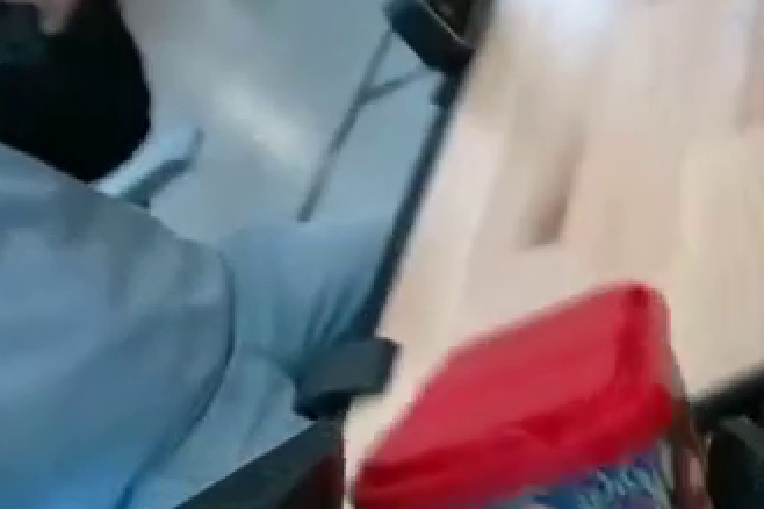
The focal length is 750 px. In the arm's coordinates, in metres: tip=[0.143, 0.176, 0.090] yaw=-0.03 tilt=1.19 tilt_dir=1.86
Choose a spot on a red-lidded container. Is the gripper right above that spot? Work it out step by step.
Red-lidded container: pixel (553, 479)
Spot straight below the gripper: (525, 449)
Error right in the picture ~ 0.008 m
Error up in the picture ~ -0.011 m
Picture right, in the arm's axes = (cos(yaw), sin(yaw)) = (cos(-0.03), sin(-0.03)) = (1.000, -0.030)
Picture up, in the arm's axes = (-sin(yaw), cos(yaw)) = (0.030, 1.000)
Move = error right * picture right + error up * picture up = 0.008 * (1.000, -0.030) + (-0.011) * (0.030, 1.000) = (0.008, -0.011) m
Goal = tip + move = (0.143, 0.176) + (0.008, -0.011) = (0.151, 0.165) m
Length of the move = sqrt(0.008**2 + (-0.011)**2) = 0.014 m
Lined up (within 0.02 m)? 0.014 < 0.02, so yes
